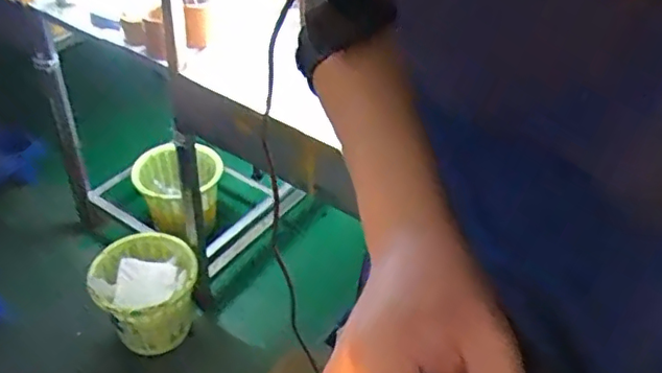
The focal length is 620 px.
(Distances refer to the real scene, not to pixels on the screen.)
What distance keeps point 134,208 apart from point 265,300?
554 millimetres

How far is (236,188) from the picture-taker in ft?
6.39

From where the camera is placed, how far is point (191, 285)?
1.56 metres

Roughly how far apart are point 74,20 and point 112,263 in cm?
60.0

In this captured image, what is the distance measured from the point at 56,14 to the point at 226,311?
86.3 centimetres

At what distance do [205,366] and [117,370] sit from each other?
1.344ft

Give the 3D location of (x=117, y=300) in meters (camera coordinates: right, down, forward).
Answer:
(-0.510, 0.272, 1.492)

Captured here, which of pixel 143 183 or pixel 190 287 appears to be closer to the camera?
pixel 190 287

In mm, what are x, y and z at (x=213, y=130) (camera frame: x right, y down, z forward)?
(-258, -124, 1373)

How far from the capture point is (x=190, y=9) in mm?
1268

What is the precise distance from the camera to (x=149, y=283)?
1554 mm

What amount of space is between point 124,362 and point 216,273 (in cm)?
47.8

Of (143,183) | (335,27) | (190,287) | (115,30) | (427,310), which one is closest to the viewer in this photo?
(427,310)

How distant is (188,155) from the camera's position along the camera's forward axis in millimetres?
1431

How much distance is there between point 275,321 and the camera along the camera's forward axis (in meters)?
1.79

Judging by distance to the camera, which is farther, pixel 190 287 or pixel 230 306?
pixel 230 306

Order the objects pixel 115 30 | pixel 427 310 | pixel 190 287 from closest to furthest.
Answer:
pixel 427 310, pixel 115 30, pixel 190 287

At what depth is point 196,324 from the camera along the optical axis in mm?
1668

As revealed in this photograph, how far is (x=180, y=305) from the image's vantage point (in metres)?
1.55

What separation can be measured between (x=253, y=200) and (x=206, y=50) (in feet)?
2.19

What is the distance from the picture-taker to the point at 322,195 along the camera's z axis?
1219 millimetres

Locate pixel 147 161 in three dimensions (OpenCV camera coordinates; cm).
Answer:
(-55.2, -7.6, 188.5)

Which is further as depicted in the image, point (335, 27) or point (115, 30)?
point (115, 30)
